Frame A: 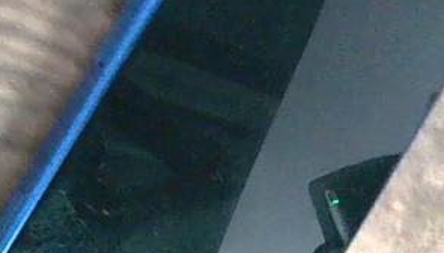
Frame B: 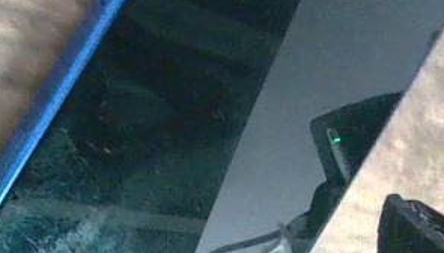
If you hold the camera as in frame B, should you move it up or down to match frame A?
up
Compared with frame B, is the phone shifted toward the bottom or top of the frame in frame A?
bottom
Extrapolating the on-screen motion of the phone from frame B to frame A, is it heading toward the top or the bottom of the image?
the bottom
